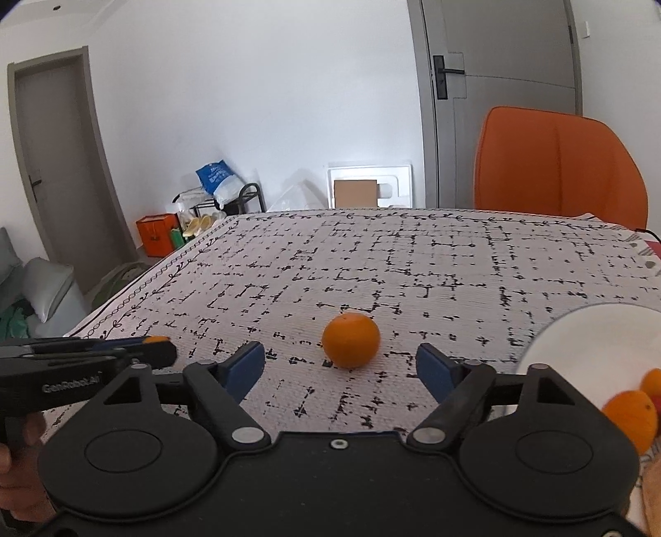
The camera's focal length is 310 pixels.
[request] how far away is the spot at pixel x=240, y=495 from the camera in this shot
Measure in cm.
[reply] approx. 4.0 cm
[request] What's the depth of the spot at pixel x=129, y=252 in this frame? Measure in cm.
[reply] approx. 225.1 cm
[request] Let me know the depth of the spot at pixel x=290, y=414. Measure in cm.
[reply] approx. 17.3 cm
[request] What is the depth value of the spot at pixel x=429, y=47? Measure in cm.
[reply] approx. 115.0 cm
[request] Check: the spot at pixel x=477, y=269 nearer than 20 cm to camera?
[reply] no
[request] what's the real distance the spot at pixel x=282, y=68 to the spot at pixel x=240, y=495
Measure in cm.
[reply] approx. 182.3 cm
